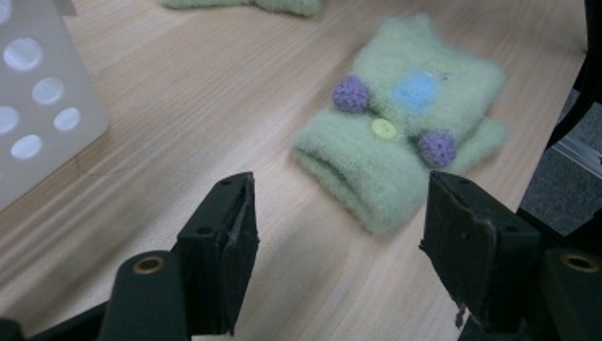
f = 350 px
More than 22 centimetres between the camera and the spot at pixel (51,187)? No.
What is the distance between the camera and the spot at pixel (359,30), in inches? 8.2 inches.
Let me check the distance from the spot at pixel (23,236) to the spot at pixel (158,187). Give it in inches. 1.8 inches.
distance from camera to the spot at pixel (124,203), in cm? 13.6 centimetres.
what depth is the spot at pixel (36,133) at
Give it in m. 0.117 metres.
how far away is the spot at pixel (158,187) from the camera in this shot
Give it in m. 0.141 metres.
